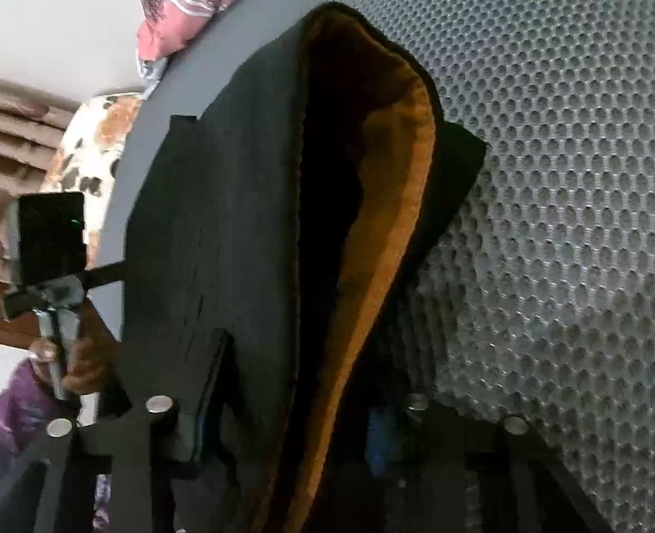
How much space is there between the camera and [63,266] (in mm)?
255

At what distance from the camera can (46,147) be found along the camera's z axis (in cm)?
89.7

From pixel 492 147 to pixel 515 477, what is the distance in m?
0.101

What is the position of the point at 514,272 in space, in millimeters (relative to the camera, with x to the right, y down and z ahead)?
(59, 2, 96)

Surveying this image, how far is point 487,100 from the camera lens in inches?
4.31

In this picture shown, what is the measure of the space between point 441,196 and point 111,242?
2.140 feet

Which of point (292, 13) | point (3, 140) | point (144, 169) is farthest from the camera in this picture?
point (3, 140)

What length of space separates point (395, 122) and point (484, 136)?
0.038 metres

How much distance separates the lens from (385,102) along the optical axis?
0.098 m

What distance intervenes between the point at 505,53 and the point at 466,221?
0.071m

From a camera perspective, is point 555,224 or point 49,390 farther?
point 49,390

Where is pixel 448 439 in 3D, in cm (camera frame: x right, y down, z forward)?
(3.0, 4.1, 7.2)

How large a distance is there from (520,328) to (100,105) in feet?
3.841

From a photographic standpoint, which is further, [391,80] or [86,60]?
[86,60]

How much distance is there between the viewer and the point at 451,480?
0.059 metres

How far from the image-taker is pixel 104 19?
21.58 inches

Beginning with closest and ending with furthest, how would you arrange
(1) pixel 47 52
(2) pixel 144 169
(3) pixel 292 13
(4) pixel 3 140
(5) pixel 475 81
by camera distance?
1. (5) pixel 475 81
2. (3) pixel 292 13
3. (2) pixel 144 169
4. (1) pixel 47 52
5. (4) pixel 3 140

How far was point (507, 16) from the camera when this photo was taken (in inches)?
4.00

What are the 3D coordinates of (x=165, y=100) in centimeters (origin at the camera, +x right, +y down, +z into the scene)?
(-27.9, -29.3, 50.8)

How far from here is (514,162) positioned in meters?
0.101

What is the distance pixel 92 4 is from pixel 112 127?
0.378 meters

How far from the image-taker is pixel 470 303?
10.5cm

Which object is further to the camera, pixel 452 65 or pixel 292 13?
pixel 292 13
